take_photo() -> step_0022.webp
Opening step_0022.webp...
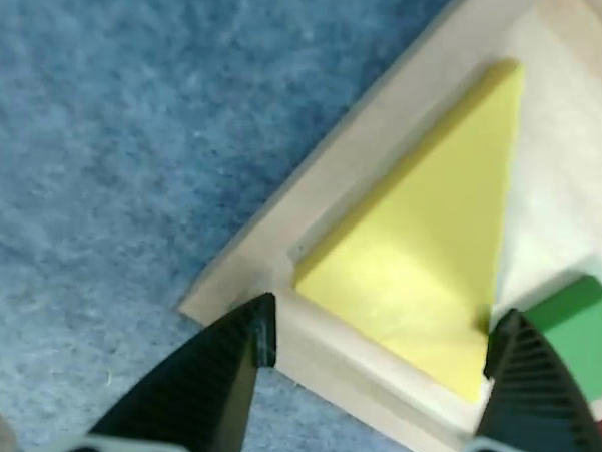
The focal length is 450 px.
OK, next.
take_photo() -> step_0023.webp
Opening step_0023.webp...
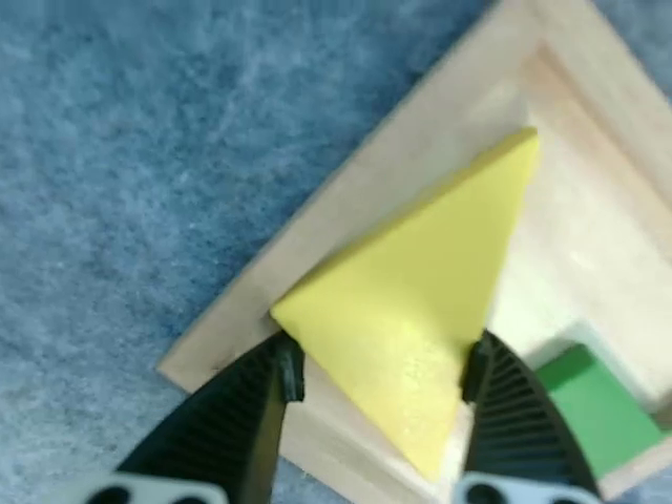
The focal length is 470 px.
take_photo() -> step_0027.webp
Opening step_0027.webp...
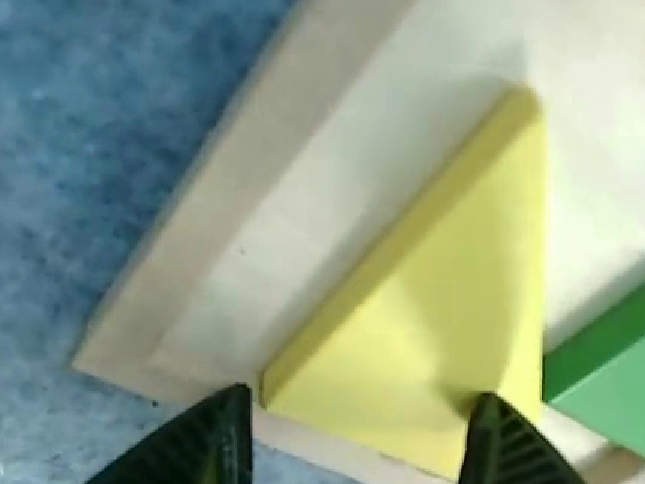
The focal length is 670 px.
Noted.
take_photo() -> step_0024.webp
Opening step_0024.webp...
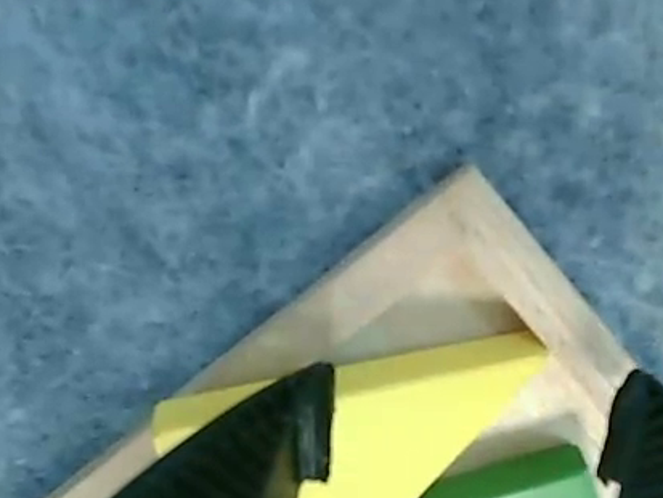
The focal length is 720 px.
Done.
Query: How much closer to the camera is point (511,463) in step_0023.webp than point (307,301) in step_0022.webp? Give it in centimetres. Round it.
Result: 4 centimeters
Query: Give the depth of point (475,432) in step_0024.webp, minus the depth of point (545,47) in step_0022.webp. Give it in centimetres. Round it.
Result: 4 centimeters
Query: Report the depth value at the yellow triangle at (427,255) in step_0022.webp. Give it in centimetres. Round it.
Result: about 11 centimeters
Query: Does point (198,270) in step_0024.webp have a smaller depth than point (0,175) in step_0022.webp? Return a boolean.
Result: false
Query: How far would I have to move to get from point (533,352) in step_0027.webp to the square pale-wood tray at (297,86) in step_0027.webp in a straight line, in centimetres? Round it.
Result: about 6 centimeters
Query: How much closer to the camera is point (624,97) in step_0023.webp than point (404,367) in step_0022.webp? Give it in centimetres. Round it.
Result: 4 centimeters
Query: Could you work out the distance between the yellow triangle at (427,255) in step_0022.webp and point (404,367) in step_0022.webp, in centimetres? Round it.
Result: about 4 centimeters
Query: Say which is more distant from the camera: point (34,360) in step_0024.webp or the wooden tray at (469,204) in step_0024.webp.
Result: point (34,360) in step_0024.webp
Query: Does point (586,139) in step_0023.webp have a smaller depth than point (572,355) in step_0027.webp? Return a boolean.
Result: true
